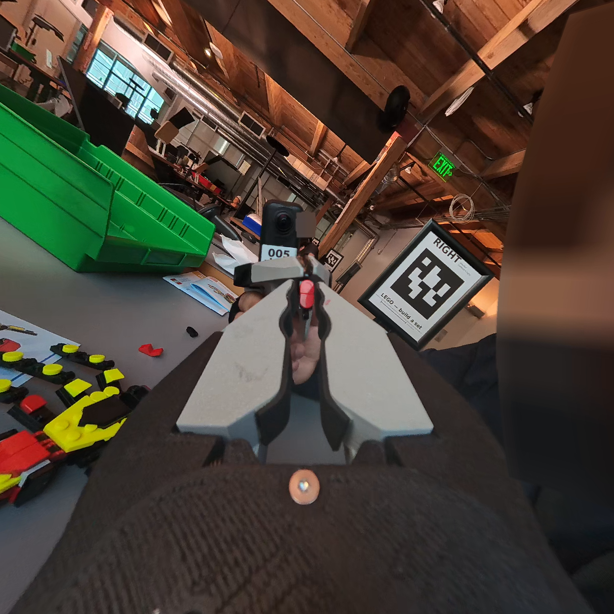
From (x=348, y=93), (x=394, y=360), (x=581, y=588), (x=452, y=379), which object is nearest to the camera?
(x=394, y=360)

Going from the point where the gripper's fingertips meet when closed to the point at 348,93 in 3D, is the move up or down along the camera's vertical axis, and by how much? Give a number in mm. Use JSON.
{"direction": "up", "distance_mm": 2921}

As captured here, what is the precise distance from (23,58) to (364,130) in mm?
4278

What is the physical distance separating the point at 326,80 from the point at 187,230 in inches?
167.76

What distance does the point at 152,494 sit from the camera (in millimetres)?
49

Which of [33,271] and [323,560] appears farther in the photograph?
[33,271]

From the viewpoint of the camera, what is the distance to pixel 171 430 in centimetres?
6.4

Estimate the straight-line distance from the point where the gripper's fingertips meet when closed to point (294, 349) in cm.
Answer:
10.3

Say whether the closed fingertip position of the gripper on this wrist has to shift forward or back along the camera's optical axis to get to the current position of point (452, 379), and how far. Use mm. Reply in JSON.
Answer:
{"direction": "forward", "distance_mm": 226}

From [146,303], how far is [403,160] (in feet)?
16.893

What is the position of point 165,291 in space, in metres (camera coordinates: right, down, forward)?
(-0.195, -0.022, 0.356)

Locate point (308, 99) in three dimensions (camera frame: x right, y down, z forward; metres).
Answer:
(0.025, -2.907, 3.605)

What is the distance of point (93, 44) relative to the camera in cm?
494.8

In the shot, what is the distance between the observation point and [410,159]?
4.404 metres

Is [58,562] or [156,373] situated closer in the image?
[58,562]

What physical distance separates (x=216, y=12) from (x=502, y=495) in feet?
16.579

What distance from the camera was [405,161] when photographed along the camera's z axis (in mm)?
4524

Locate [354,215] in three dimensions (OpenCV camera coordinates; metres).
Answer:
(0.701, -1.347, 3.801)

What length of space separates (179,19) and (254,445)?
23.361 feet

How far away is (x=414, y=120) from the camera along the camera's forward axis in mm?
3428

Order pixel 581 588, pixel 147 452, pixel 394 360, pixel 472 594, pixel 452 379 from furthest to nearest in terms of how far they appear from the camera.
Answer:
pixel 452 379, pixel 581 588, pixel 394 360, pixel 147 452, pixel 472 594

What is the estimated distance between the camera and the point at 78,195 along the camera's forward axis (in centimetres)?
24.7

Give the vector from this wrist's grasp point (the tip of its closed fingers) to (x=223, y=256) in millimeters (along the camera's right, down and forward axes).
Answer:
(-170, -87, 374)

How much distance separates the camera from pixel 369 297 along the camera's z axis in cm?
77.5

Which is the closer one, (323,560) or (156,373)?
(323,560)

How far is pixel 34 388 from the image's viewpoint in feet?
0.488

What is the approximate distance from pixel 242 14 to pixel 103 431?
16.067 feet
